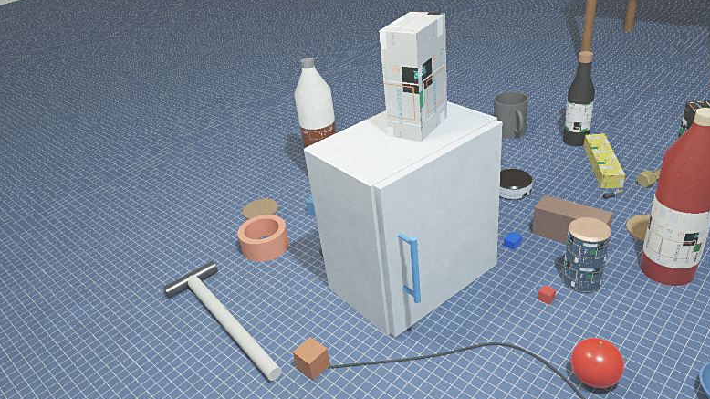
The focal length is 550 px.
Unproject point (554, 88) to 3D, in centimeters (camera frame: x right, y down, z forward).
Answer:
(61.4, -34.4, 171.1)

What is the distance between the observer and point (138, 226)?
1.322 meters

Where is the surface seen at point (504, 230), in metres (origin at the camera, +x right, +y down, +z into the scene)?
(0.311, 0.065, 1.157)

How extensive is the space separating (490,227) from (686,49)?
1308 millimetres

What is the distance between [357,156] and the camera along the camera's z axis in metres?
0.859

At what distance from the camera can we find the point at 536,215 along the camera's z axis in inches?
43.62

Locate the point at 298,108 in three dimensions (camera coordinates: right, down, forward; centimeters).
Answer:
(-13.4, -21.7, 129.6)

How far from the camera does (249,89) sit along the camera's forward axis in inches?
79.15

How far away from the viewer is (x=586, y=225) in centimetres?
95.0

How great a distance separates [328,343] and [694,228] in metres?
0.631

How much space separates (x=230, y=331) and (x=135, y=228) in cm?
49.5

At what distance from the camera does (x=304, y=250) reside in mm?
1173

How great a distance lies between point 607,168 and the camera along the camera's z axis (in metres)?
1.245

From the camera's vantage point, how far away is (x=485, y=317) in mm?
963

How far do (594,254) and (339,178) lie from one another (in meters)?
0.452

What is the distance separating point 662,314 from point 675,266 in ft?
0.296

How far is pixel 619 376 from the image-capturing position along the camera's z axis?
31.28 inches

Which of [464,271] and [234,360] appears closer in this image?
[234,360]

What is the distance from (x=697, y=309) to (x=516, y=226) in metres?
0.349
